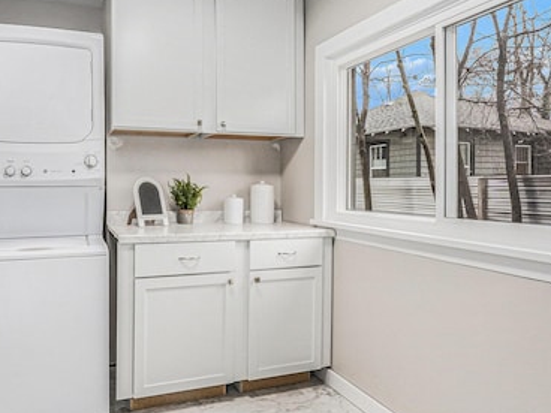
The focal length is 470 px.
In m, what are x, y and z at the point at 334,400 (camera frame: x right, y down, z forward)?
(0.29, 1.00, 2.55)

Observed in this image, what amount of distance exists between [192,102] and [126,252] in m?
0.92

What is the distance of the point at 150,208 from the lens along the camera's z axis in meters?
2.74

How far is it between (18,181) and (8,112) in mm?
323

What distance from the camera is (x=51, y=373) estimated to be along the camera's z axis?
6.41 ft

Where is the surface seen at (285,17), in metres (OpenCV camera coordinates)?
(0.05, -1.13, 2.81)

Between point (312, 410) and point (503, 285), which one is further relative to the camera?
point (312, 410)

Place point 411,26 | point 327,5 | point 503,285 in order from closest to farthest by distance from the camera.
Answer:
1. point 503,285
2. point 411,26
3. point 327,5

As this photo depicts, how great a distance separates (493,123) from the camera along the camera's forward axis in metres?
1.92

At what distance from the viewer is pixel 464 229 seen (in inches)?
77.0

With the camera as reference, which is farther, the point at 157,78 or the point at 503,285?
the point at 157,78

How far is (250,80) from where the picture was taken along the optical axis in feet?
8.98

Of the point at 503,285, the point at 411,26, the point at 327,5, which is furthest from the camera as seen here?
the point at 327,5

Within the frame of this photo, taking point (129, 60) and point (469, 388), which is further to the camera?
point (129, 60)

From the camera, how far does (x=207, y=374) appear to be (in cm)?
239

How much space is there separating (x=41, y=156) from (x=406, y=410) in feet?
6.57

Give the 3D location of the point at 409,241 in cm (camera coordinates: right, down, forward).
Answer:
(56, 15, 217)

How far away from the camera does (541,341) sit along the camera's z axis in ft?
5.44

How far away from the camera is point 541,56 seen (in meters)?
1.77

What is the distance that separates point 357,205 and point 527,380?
1.21 meters

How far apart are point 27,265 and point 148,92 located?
1.11 m

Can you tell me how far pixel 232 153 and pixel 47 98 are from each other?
4.23ft

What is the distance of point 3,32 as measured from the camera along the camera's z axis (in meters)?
1.98
